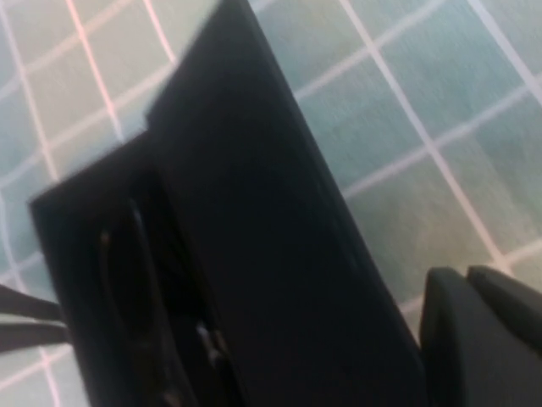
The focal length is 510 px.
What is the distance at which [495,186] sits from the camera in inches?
7.70

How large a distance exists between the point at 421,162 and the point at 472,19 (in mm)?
63

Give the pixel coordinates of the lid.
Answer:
(254, 236)

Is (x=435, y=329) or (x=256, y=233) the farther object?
(x=256, y=233)

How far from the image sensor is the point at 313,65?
0.233 m

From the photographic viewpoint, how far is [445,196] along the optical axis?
0.201 metres

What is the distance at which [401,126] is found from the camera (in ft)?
0.699

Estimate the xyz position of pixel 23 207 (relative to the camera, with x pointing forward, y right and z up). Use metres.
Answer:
(0.276, -0.131, 0.004)

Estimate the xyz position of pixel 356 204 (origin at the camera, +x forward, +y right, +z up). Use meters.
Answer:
(0.213, 0.036, 0.004)

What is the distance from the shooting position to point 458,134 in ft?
0.671

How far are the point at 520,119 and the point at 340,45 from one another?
0.270 ft

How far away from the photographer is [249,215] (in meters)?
0.171

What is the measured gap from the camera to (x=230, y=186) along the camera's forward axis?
0.175 metres

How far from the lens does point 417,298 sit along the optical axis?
0.197 meters

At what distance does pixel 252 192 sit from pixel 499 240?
95 millimetres

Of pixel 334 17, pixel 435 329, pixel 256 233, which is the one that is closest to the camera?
pixel 435 329

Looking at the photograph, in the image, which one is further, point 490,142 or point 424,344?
point 490,142

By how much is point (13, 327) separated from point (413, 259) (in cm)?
15.6
